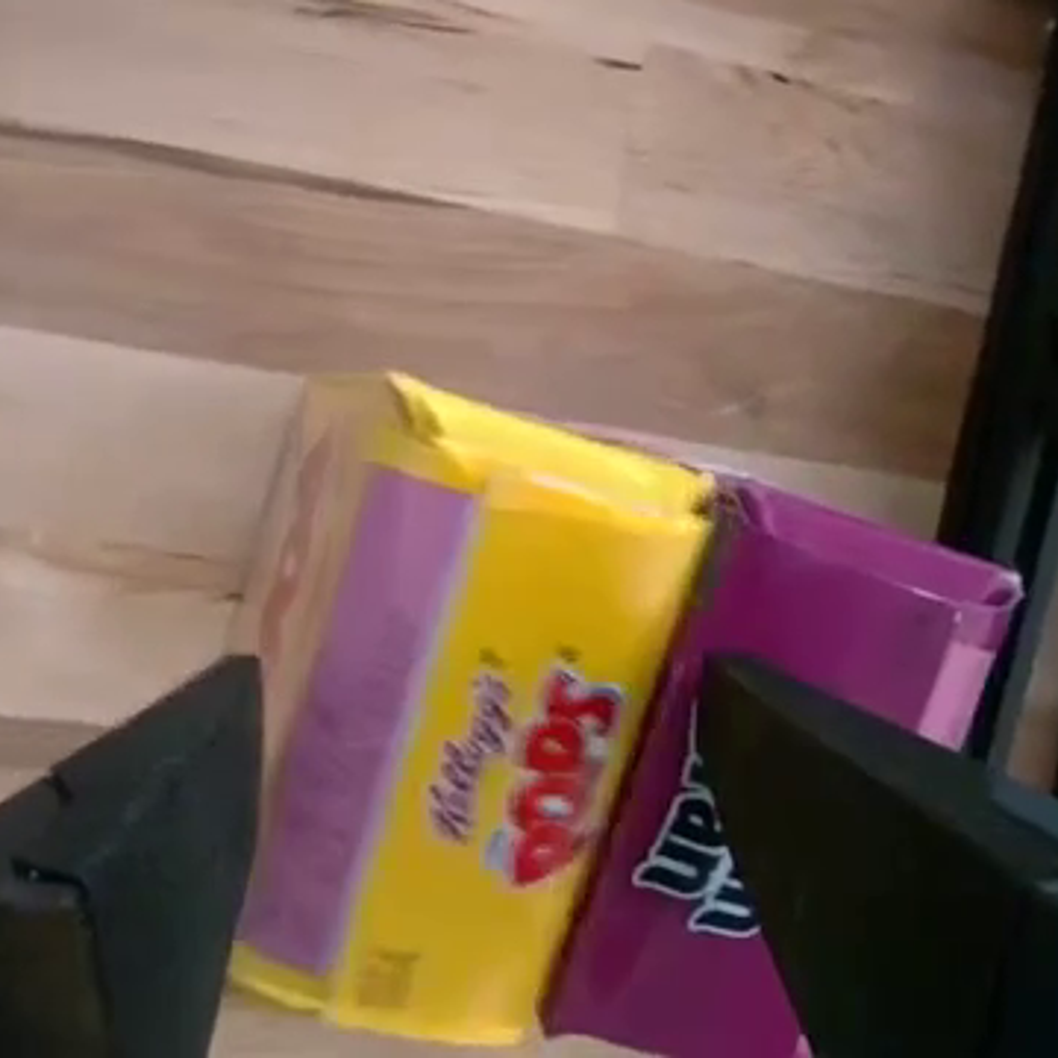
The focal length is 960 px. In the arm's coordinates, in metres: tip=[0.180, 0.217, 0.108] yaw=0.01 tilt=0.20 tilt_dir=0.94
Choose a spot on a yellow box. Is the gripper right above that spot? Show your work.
Yellow box: pixel (486, 542)
Where the gripper would land: (512, 692)
Offset right in the picture ≈ -0.005 m
Offset up in the picture ≈ 0.019 m
Picture right, in the arm's axes = (cos(yaw), sin(yaw)) = (cos(0.01), sin(0.01)) = (1.000, 0.010)
Picture up, in the arm's axes = (-sin(yaw), cos(yaw)) = (-0.010, 1.000)
Move = offset right × picture right + offset up × picture up = -0.005 × (1.000, 0.010) + 0.019 × (-0.010, 1.000) = (-0.005, 0.019) m
Goal = tip + move = (0.180, 0.217) + (-0.005, 0.019) = (0.175, 0.236) m
Distance to move = √((-0.005)² + 0.019²) = 0.01965 m
Lined up (within 0.02 m)? 0.01965 < 0.02, so yes
